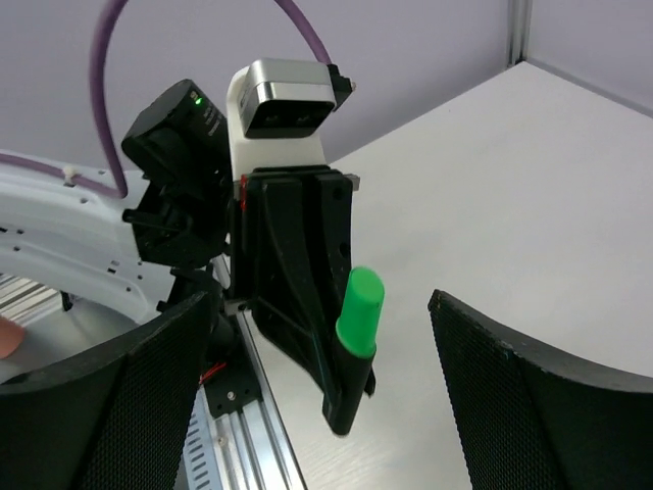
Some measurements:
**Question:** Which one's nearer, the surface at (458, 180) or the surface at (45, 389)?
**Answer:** Closer: the surface at (45, 389)

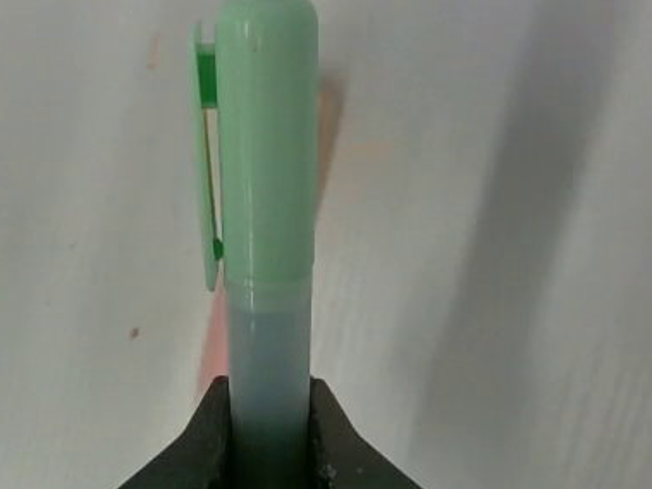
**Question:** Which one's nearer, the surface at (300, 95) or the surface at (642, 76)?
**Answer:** Closer: the surface at (300, 95)

